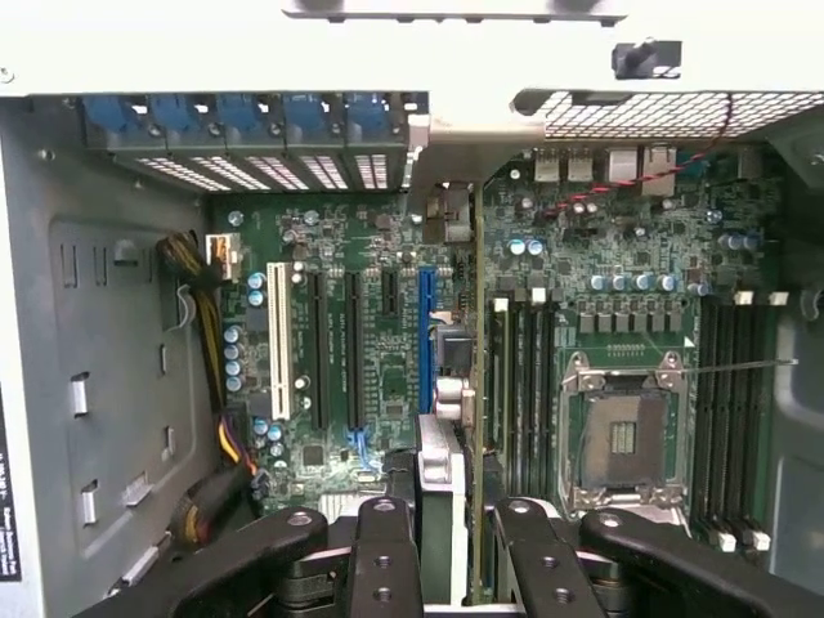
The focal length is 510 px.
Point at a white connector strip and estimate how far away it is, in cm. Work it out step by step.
Location: (277, 340)
Endpoints: (278, 263), (282, 418)
Span in pixels = sqrt((282 - 278)**2 + (418 - 263)**2) = 155 px
Actual span ~ 8.4 cm
Depth = focal length * actual span / span in pixels = 510 * 8.4 / 155 = 27.6 cm
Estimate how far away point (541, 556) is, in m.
0.09
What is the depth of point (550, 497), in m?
0.30
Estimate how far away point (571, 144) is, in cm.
25.4
